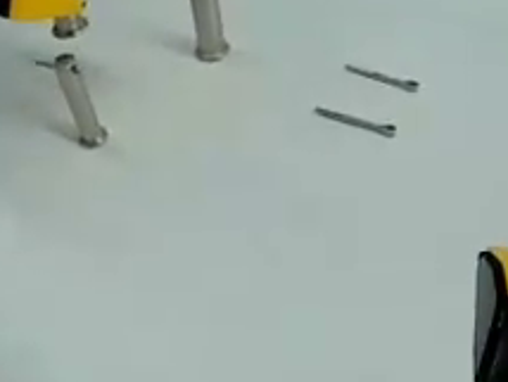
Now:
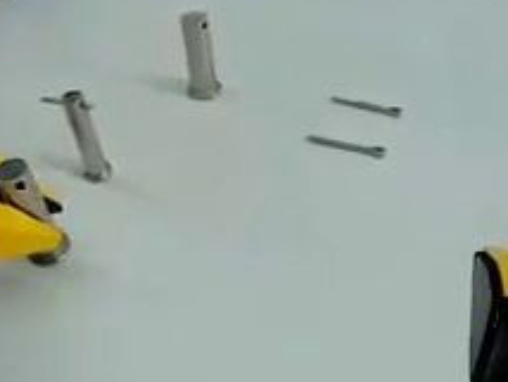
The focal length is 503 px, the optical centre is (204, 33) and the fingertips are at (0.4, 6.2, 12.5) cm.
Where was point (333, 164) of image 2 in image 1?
[342, 139]
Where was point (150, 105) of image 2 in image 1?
[154, 65]
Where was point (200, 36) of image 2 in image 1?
out of view
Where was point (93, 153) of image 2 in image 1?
[88, 118]
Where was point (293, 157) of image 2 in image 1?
[300, 130]
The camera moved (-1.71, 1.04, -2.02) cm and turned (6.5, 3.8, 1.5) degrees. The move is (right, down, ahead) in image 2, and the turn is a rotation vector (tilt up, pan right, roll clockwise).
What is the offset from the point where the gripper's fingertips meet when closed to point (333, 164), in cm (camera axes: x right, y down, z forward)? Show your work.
Same point in image 1: (342, 139)
Lens distortion: too large to triangulate
Estimated depth ≈ 29.5 cm
Right of the camera ≈ 8.0 cm
Down from the camera ≈ 8.1 cm
From the fingertips = (right, down, depth) - fingertips = (8.0, 8.1, 29.5) - (0.4, 6.2, 12.5) = (7.6, 1.9, 17.0) cm
Between the fingers? no
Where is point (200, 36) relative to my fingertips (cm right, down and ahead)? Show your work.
Same point in image 1: out of view, so can't triangulate
Estimated depth ≈ 35.6 cm
Right of the camera = (x - centre x) * depth / focal length = (200 - 204) * 35.6 / 503 = -0.3 cm
Down from the camera = (y - centre y) * depth / focal length = (36 - 33) * 35.6 / 503 = 0.2 cm
From the fingertips = (right, down, depth) - fingertips = (-0.3, 0.2, 35.6) - (0.4, 6.2, 12.5) = (-0.7, -6.0, 23.1) cm
Between the fingers? no
